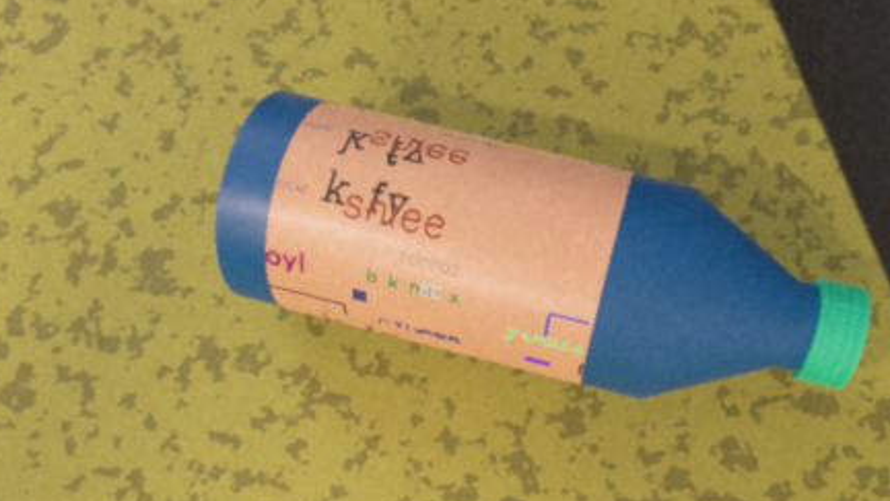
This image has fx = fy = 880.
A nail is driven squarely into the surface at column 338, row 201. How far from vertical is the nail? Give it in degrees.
~17 degrees
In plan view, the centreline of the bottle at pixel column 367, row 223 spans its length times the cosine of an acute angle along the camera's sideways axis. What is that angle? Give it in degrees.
~17 degrees
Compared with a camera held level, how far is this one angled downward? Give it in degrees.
~65 degrees
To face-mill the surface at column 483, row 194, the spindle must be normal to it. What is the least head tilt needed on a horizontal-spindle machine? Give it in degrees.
~87 degrees
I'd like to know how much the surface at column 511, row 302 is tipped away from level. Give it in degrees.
~45 degrees
